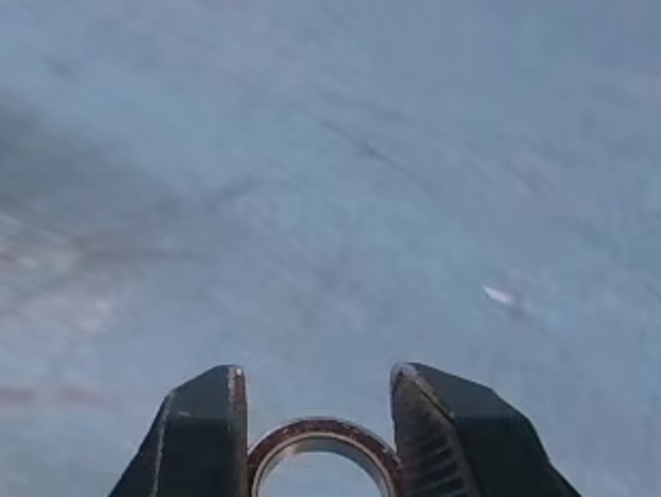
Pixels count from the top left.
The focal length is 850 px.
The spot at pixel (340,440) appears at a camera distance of 10.2 centimetres.
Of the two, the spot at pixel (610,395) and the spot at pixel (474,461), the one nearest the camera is the spot at pixel (474,461).
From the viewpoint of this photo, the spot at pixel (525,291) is 18.9 centimetres away.
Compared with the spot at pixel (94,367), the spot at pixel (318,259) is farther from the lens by 2.9 centimetres.
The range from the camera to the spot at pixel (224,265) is 16.9 centimetres.
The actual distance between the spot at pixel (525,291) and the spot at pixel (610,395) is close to 2.8 centimetres.
